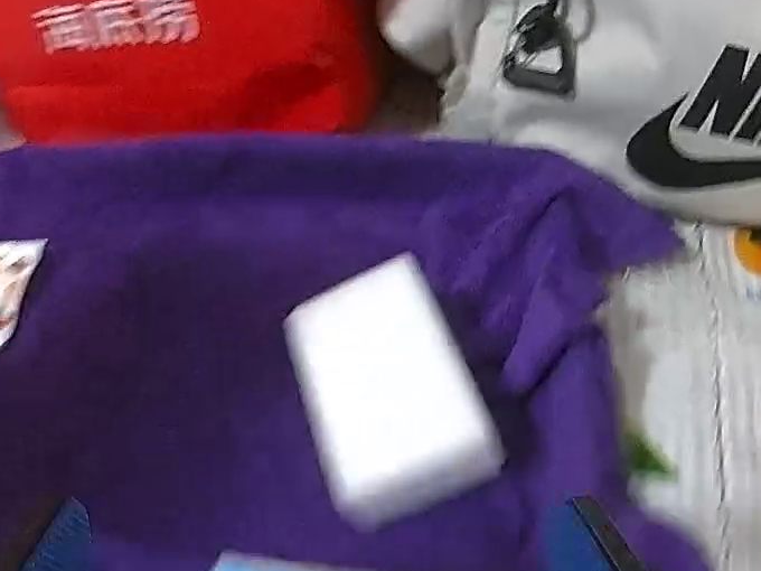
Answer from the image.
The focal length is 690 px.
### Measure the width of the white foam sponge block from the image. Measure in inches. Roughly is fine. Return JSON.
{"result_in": 2}

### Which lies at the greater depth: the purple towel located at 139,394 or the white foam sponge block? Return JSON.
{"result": "purple towel"}

